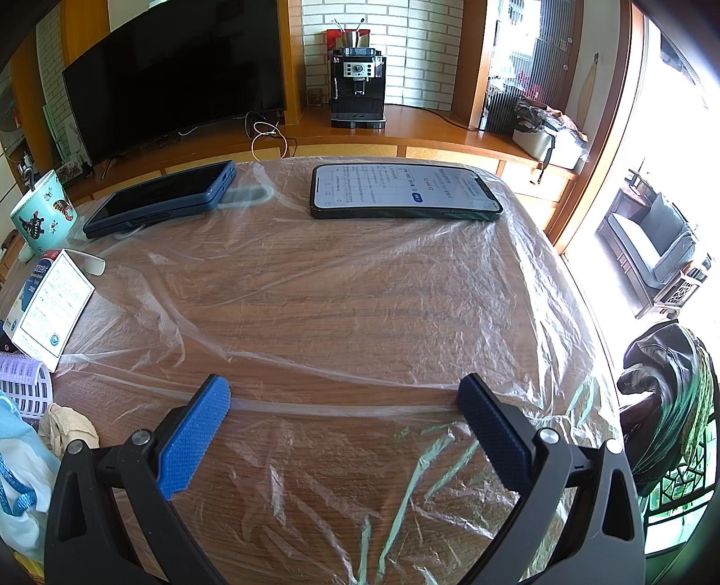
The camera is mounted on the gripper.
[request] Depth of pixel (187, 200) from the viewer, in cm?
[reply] 17.3 cm from the camera.
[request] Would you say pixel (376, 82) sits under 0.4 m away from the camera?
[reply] No.
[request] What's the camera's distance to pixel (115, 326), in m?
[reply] 0.127 m.
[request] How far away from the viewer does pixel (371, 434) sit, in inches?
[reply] Approximately 4.0 in.
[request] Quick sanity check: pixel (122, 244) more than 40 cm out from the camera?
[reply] No.
